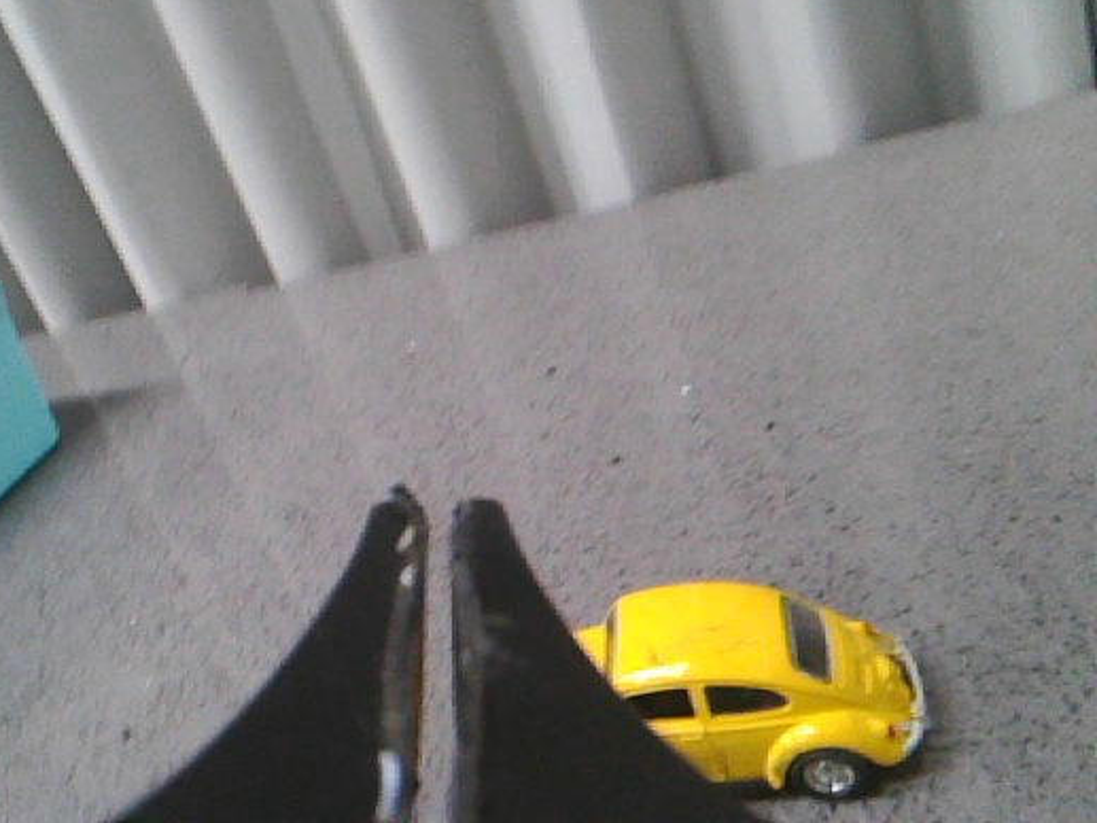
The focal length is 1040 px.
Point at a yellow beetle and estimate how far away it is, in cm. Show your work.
Location: (779, 690)
Endpoints: (734, 781), (766, 588)
Size in the image = sqrt((766 - 734)**2 + (781 - 588)**2) = 196 px
True size ~ 4.7 cm
Depth = focal length * true size / size in the image = 1040 * 4.7 / 196 = 24.9 cm
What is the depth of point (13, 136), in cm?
77.3
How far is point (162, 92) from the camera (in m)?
0.74
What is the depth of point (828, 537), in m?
0.33
